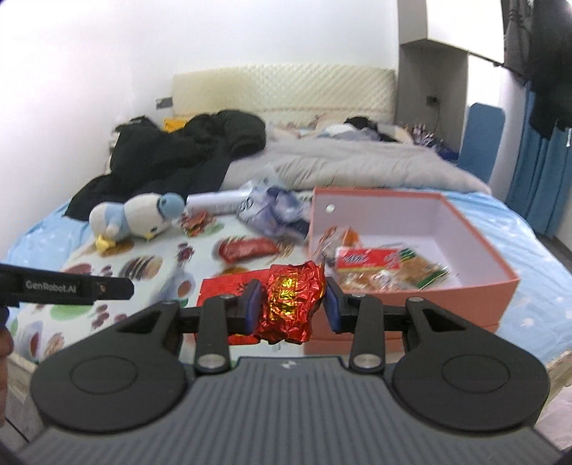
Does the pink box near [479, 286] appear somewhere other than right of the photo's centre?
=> no
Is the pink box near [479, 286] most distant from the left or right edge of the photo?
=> left
